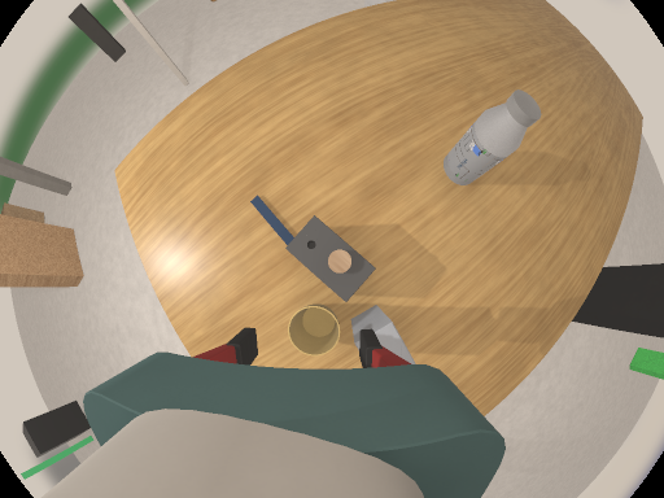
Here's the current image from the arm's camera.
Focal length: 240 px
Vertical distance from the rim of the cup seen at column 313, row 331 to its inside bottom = 5 cm
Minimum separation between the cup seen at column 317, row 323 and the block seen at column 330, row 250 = 2 cm
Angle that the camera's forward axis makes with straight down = 6 degrees
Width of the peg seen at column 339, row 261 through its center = 2 cm
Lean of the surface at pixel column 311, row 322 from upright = 89 degrees
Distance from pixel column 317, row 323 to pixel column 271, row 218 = 13 cm
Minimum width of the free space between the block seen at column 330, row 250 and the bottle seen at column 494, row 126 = 15 cm
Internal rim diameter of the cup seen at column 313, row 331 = 5 cm
